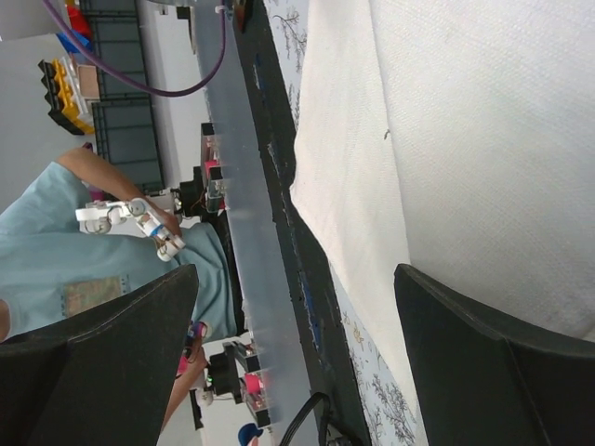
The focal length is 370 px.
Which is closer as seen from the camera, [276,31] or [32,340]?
[32,340]

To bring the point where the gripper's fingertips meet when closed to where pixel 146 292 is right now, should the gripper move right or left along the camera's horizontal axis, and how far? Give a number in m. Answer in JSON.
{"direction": "left", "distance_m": 0.044}

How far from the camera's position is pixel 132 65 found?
229.1 centimetres

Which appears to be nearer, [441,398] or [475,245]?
[441,398]

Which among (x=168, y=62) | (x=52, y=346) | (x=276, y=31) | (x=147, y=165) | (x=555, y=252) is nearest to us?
(x=52, y=346)

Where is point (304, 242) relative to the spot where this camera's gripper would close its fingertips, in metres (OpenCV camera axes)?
(0.007, -0.005, 0.173)

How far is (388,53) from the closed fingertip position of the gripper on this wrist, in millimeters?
102

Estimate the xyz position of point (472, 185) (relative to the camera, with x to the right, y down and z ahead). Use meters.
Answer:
(0.059, -0.014, 0.123)

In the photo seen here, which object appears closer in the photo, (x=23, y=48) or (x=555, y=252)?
(x=555, y=252)

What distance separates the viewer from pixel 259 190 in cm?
46.1

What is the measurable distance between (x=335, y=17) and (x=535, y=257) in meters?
0.159

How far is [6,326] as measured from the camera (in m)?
0.842

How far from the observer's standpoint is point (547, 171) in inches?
3.80

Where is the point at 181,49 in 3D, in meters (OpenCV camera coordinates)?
(-0.771, -1.179, 2.408)

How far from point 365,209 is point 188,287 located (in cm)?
10.3

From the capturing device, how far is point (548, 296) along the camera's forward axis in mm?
101

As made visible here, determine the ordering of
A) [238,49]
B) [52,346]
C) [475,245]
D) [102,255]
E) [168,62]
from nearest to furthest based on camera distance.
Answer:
[52,346]
[475,245]
[238,49]
[102,255]
[168,62]

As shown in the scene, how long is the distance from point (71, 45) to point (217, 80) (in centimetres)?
222.9

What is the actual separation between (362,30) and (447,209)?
9.7cm

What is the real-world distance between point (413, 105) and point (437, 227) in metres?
0.049

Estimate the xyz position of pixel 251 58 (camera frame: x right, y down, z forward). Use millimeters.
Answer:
(-51, -185, 398)

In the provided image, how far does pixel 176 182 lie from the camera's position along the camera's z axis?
2245 mm

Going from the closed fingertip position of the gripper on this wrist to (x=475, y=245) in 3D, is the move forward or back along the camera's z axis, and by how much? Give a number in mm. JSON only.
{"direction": "back", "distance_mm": 24}

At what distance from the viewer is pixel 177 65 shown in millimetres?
2378

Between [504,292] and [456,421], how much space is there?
47 millimetres

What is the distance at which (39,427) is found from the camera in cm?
6.3

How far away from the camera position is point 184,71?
238.2cm
